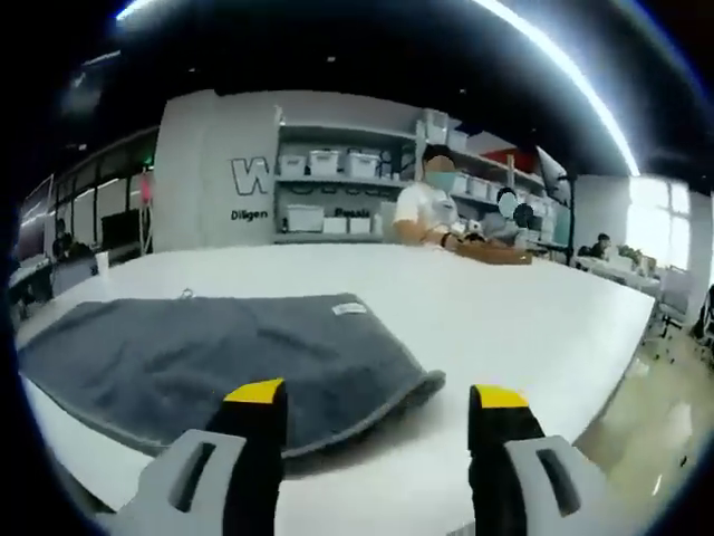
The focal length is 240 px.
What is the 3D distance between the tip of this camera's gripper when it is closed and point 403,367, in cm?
11.8

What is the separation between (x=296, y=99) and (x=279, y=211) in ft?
4.97

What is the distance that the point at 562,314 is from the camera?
37.4 cm

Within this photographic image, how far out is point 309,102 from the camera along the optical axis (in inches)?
91.51

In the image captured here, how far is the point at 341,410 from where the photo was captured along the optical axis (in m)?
0.17

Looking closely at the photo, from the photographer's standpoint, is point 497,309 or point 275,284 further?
point 275,284

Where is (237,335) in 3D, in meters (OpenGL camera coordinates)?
(-0.175, -0.076, -0.268)

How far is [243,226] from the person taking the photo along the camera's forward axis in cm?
250.0

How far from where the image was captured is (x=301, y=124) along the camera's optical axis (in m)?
1.87

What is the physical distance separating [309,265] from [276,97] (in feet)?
9.38

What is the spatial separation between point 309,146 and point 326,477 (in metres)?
2.99

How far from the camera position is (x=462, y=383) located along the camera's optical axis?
0.695ft

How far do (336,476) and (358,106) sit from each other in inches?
133.94

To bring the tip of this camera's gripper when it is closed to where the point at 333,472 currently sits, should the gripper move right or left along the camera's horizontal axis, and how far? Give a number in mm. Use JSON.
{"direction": "left", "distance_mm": 36}

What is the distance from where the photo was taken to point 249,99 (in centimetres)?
204.8

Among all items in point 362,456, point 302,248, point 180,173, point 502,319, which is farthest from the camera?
point 180,173

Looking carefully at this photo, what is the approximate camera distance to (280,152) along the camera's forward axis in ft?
7.80

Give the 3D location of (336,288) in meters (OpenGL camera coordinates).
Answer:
(-0.072, -0.024, -0.498)

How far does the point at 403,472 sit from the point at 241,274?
60.5 cm

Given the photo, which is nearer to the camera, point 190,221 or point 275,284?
point 275,284

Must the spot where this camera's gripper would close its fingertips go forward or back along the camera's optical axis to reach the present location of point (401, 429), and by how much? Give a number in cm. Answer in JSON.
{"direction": "forward", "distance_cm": 3.0}

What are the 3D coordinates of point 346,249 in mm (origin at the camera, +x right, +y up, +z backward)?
(-109, 128, -1073)

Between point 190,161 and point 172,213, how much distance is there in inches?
26.25

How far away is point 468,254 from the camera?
3.388 ft

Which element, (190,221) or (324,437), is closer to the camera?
(324,437)

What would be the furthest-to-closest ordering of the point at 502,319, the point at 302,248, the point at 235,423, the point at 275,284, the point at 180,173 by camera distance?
the point at 180,173 → the point at 302,248 → the point at 275,284 → the point at 502,319 → the point at 235,423

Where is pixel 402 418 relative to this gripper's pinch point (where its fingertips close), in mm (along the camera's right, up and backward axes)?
(15, -61, -42)
